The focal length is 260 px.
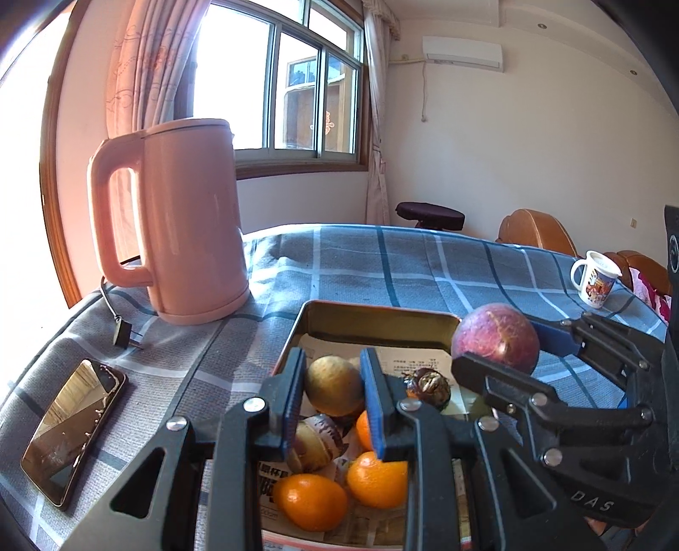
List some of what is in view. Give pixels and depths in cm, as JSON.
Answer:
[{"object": "tin", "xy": [374, 316], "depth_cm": 23.4}, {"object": "kettle", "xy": [187, 221], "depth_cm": 23.5}, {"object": "plaid cloth", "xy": [446, 271], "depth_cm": 39.0}]

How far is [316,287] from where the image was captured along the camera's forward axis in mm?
345

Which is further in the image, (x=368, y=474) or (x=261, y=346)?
(x=261, y=346)

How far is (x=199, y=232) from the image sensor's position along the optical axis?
0.249m

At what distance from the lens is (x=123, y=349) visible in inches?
8.26

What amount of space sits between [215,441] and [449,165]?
2.642 m

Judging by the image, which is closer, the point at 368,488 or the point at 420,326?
the point at 368,488

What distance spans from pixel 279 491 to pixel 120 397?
0.563 ft

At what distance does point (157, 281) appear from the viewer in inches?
9.67

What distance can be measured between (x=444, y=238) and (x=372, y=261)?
0.148 m

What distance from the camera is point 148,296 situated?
0.975ft

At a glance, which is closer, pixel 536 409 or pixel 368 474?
pixel 536 409

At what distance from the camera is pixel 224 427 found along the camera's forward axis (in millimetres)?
65

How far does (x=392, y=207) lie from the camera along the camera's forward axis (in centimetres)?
251.4

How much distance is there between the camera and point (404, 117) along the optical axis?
208.2 cm

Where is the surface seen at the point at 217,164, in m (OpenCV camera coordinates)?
(-0.124, -0.136, 0.237)

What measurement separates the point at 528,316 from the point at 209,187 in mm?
302

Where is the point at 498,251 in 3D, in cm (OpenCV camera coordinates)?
(31.3, -7.2, 41.4)
